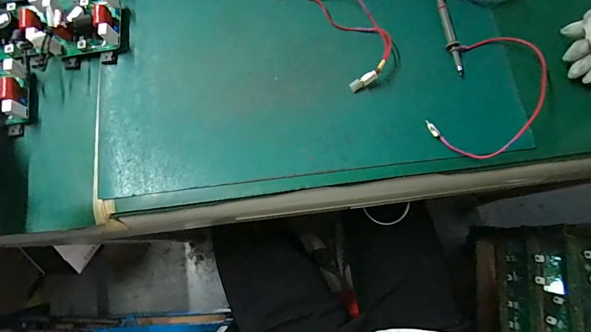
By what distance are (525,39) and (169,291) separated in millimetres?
1176

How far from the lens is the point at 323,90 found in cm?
39.9

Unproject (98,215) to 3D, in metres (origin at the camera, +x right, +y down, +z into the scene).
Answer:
(-0.223, 0.055, 0.377)

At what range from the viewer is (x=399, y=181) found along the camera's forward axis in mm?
421

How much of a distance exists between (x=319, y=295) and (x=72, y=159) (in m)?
0.41

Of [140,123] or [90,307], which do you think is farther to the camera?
[90,307]

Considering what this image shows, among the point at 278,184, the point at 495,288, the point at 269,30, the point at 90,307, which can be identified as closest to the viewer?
the point at 278,184

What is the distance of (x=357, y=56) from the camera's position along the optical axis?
39.8cm

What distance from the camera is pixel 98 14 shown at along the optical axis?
386 millimetres

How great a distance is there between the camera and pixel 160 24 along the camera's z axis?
0.42 metres

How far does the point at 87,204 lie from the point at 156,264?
87.8cm

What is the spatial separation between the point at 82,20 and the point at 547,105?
0.56 meters

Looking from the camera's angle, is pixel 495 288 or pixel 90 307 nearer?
pixel 495 288

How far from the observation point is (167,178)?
1.237ft

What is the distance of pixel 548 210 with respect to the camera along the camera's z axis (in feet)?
3.45

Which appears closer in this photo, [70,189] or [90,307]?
[70,189]

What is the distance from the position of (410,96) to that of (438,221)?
32.20 inches

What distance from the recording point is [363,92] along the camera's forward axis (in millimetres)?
396

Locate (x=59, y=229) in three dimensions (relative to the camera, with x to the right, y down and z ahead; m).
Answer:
(-0.266, 0.070, 0.375)

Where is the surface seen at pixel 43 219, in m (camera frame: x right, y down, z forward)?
(-0.285, 0.060, 0.377)

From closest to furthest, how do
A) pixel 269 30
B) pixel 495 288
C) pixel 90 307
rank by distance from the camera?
pixel 269 30
pixel 495 288
pixel 90 307

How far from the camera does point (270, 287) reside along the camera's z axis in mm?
550

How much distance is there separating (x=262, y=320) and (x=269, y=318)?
10 millimetres
